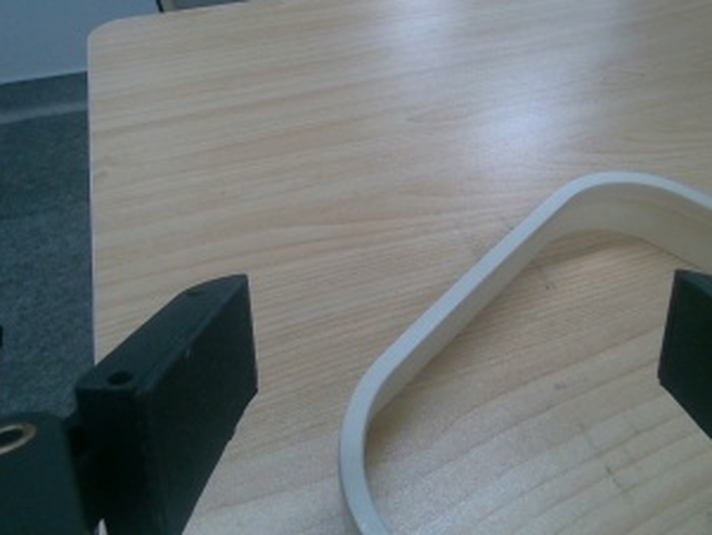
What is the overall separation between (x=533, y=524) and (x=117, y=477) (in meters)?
0.122

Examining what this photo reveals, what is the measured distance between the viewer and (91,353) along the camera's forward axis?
91.4 centimetres

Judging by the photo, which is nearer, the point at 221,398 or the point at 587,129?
the point at 221,398

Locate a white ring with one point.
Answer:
(471, 306)

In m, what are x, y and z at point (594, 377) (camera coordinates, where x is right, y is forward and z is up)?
(0.085, 0.174, -0.039)

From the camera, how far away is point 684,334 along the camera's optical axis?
88 millimetres

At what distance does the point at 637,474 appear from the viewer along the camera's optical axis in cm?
15.1

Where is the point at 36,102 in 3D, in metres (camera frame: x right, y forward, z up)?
(-0.796, 1.367, 0.413)

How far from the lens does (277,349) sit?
19.0 cm

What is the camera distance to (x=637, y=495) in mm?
147

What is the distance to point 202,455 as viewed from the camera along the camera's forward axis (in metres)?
0.082

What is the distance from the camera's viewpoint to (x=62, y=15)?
125.6cm

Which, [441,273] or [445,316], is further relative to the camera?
[441,273]

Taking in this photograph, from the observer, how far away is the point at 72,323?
3.134 feet

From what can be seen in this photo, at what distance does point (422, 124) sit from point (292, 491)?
196 mm

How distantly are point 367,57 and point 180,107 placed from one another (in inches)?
4.57

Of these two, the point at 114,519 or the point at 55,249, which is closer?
the point at 114,519

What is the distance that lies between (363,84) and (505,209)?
0.416 feet
